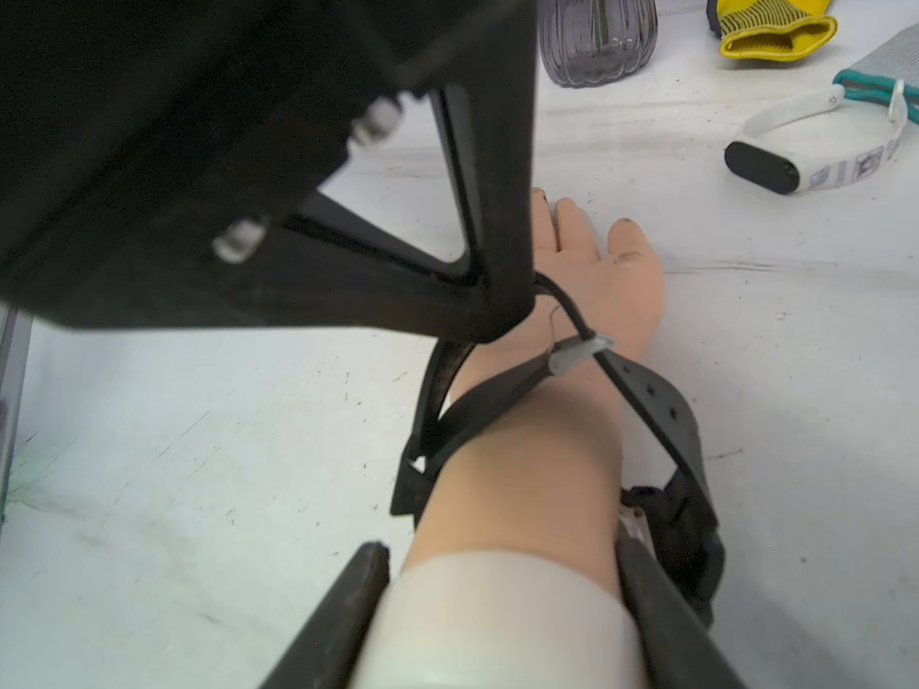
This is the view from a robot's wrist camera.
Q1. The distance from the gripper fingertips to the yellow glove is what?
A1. The separation between the fingertips and the yellow glove measures 16.3 in.

